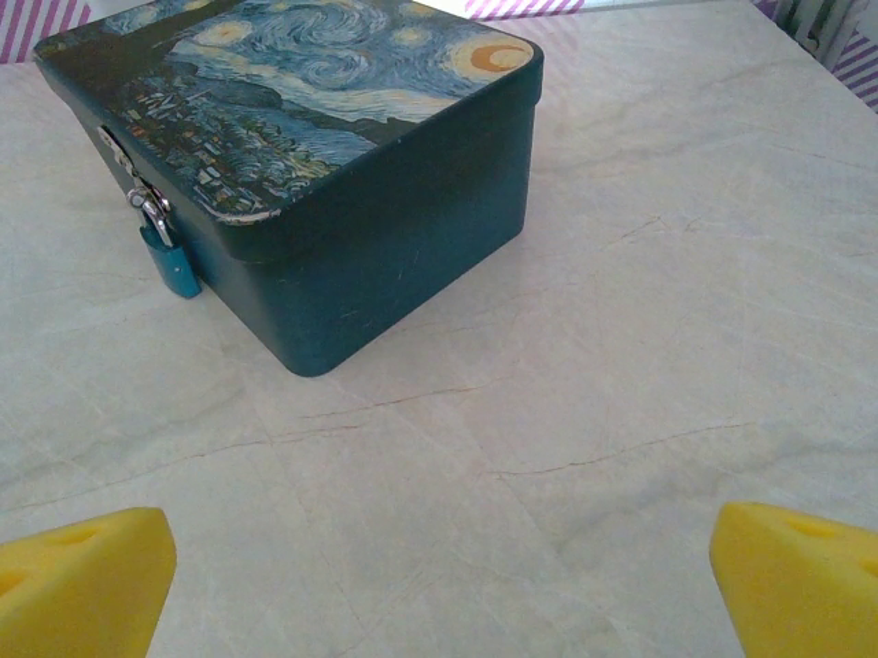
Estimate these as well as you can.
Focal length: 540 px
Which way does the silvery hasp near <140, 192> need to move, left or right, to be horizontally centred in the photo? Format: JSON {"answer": "right"}
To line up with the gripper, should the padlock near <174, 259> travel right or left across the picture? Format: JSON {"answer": "right"}
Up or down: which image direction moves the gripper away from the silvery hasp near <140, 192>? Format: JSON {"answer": "down"}
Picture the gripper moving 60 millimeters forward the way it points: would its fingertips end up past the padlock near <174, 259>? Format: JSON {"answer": false}
